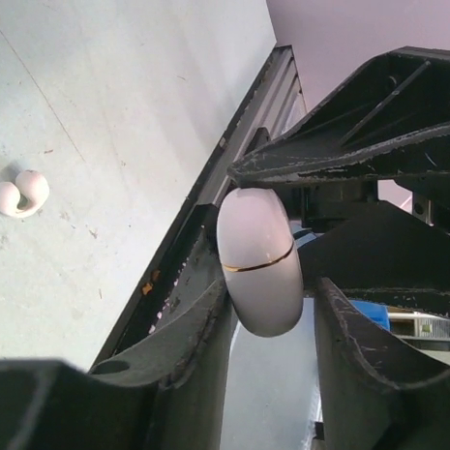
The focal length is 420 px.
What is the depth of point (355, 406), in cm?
7.0
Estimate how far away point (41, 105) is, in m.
0.23
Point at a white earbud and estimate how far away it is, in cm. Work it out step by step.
Position in the image: (31, 186)
Endpoints: (14, 181), (30, 215)
Size in pixels = sqrt((30 - 14)^2 + (215 - 181)^2) = 38 px
True size ≈ 1.9 cm
Depth = focal length * true size / size in pixels = 420 * 1.9 / 38 = 21.0 cm
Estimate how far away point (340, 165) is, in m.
0.13
